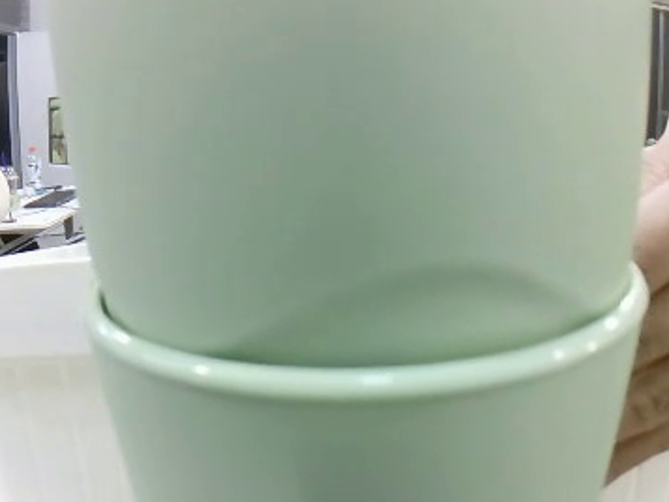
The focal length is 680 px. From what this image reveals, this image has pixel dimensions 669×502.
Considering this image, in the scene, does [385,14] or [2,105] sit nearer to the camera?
[385,14]

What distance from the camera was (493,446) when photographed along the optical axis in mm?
65

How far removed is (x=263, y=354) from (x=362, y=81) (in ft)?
0.090

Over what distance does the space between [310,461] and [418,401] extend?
0.013 metres

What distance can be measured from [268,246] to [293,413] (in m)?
0.016

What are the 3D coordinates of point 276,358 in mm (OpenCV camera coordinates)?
(-6, 10, 64)

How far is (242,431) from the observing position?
6.5cm

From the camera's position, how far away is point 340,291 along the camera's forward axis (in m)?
0.061

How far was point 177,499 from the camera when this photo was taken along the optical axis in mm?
74

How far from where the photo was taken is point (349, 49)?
0.055 m

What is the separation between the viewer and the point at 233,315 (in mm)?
64

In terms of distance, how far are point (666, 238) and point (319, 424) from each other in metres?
0.099

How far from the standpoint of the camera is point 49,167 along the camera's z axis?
3368 mm

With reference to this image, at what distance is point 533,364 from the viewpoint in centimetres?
6.4

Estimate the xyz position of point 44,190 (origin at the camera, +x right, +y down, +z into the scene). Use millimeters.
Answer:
(-1396, -319, 3043)

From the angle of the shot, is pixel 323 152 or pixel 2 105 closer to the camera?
pixel 323 152

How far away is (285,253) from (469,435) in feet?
0.083

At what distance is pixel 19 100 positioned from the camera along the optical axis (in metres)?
5.030

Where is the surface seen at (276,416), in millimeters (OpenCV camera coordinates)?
(-6, 16, 63)

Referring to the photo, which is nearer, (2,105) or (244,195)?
(244,195)
